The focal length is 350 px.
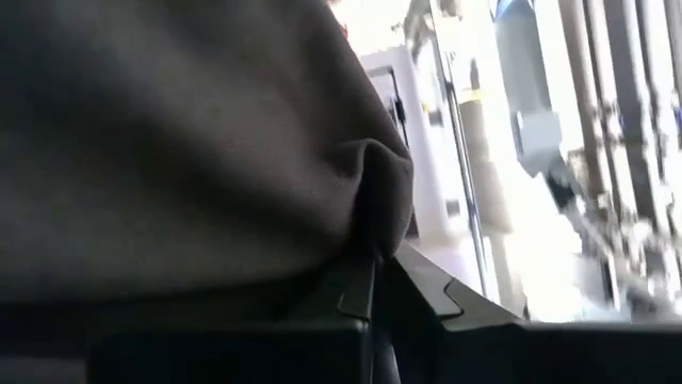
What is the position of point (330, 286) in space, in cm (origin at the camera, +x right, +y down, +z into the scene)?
(-0.2, 1.8, 6.9)

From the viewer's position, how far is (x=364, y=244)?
0.303ft

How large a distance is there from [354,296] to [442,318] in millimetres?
17

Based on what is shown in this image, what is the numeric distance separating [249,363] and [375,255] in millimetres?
54

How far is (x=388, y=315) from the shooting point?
0.290ft

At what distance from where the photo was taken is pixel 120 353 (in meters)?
0.035

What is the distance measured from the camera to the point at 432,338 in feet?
0.194

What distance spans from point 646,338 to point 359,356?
2.9 cm

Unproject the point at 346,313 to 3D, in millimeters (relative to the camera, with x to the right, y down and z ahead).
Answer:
(1, 21, 60)

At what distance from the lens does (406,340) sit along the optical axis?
74mm

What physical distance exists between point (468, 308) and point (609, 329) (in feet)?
0.088

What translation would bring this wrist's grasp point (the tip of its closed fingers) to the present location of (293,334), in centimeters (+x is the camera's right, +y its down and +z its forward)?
(-1.5, -0.5, -7.5)

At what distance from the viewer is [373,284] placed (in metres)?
0.073

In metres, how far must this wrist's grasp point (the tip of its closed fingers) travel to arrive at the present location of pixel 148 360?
0.080

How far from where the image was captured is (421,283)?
7.0 cm

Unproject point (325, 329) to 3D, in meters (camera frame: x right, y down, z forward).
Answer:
(-0.002, 0.013, 0.034)

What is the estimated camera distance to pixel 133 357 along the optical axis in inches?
1.37

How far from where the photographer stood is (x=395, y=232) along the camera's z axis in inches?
3.71
